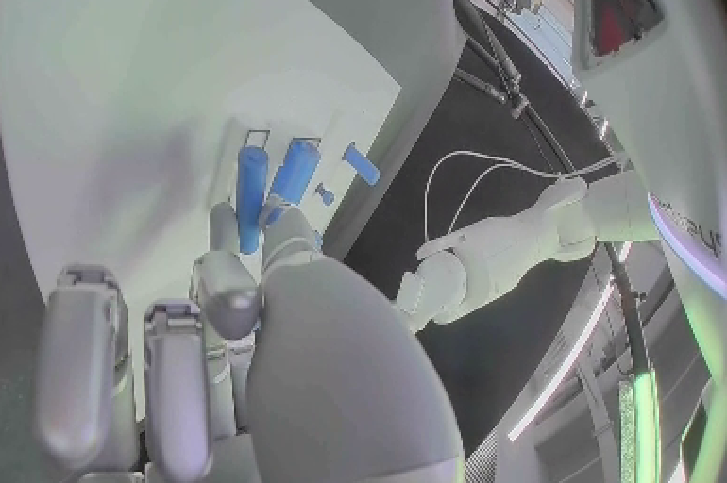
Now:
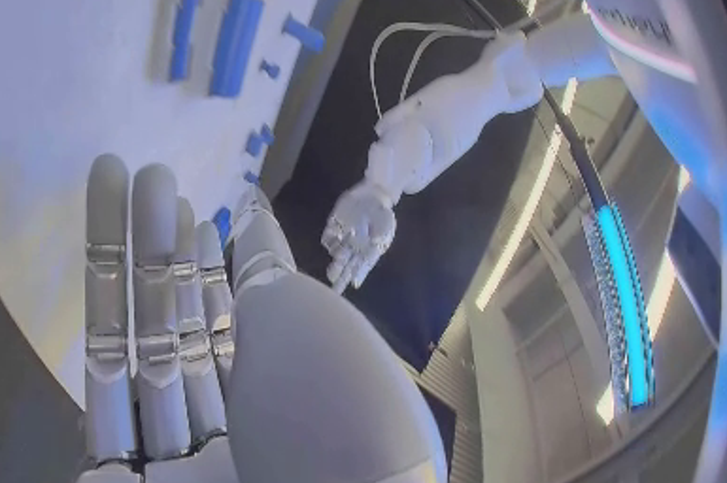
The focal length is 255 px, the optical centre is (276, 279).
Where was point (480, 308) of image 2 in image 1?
[511, 440]
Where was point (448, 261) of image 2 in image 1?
[481, 390]
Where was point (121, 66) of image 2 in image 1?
[182, 208]
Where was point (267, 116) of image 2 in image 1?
[318, 229]
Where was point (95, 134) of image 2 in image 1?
[154, 254]
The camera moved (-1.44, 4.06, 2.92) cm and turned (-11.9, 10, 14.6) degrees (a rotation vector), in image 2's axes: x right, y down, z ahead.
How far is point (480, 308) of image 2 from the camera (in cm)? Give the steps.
Match in image 1: (511, 440)
Lens distortion: too large to triangulate
Estimated depth ~ 198.5 cm
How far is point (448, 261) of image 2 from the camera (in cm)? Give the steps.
Match in image 1: (481, 390)
Lens distortion: too large to triangulate
Estimated depth ~ 97.8 cm
